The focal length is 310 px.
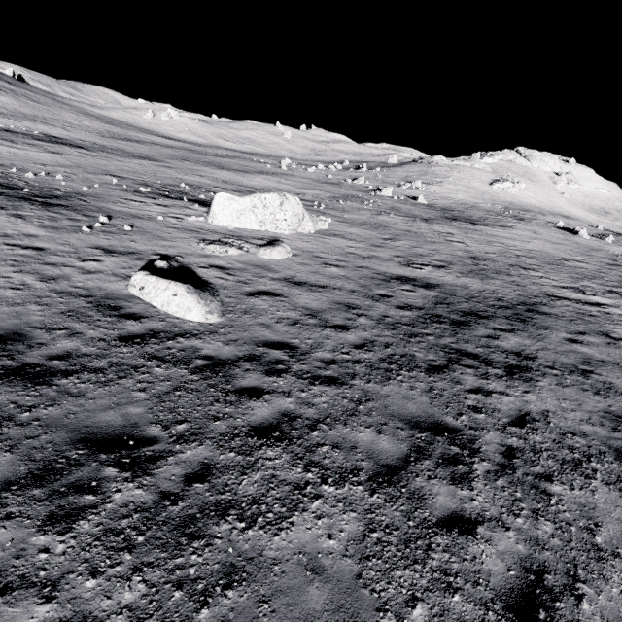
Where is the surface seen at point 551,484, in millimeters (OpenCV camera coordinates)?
(4384, 3162, 5668)

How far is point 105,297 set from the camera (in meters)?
8.67

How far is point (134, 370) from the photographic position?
632 centimetres

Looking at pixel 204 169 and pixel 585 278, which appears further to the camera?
pixel 204 169

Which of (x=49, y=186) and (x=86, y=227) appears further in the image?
(x=49, y=186)

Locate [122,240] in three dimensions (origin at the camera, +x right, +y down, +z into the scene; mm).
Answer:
(-7601, -2848, 12570)

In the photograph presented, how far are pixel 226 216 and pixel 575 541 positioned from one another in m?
17.4

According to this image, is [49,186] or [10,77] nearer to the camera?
[49,186]

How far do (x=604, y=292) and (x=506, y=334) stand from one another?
14405mm

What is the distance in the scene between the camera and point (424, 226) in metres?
30.6

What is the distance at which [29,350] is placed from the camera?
6312mm

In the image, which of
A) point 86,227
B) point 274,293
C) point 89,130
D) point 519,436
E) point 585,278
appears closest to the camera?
point 519,436

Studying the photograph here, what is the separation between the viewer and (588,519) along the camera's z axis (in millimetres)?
5145

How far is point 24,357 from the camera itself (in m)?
6.11

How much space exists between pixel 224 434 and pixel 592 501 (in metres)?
6.55

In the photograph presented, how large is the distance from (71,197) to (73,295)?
450 inches

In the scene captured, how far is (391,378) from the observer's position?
7.71 metres

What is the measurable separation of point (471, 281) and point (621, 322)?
7260 mm

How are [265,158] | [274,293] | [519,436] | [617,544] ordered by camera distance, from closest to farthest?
[617,544], [519,436], [274,293], [265,158]

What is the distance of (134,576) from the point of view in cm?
338

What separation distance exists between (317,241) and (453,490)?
15695mm

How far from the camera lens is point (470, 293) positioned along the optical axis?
15633mm

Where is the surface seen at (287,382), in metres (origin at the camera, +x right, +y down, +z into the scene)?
(-0.52, 1.57, 6.85)
